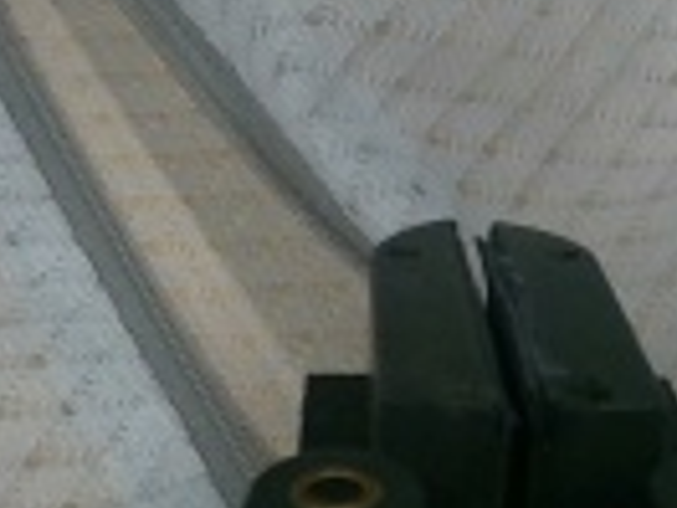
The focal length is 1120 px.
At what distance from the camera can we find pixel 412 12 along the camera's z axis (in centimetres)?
14.6

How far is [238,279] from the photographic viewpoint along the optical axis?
0.13 m

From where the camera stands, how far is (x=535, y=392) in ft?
0.26

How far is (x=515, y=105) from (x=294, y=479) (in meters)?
0.08

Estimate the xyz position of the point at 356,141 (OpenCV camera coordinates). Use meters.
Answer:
(0.002, -0.013, 0.124)

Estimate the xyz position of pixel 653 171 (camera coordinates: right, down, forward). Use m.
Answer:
(0.039, -0.010, 0.137)

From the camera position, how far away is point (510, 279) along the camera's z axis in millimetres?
96

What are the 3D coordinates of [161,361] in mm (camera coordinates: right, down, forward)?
(-20, 12, 128)

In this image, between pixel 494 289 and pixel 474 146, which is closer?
pixel 494 289

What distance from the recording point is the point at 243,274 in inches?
5.16

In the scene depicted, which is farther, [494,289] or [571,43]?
[571,43]

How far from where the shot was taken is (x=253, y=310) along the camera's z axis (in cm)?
13.2

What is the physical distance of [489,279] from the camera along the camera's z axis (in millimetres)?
100

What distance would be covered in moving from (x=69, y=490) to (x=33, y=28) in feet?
0.21

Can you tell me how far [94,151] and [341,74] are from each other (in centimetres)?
3.2

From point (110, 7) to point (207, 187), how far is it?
0.03 m

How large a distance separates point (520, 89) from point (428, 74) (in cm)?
1.2

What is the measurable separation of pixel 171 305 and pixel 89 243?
0.043 feet

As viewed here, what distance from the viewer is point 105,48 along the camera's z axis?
0.487ft

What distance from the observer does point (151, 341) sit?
13.0cm
